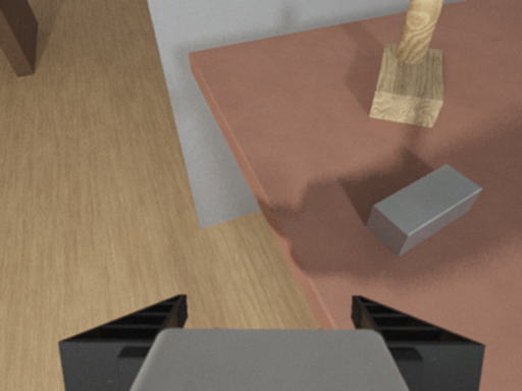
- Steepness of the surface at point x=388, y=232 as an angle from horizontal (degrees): 90°
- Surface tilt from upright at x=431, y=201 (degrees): 90°
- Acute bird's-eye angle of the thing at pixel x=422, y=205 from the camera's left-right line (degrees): 32°
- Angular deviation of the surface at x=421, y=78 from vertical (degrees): 90°
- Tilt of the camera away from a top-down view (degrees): 42°
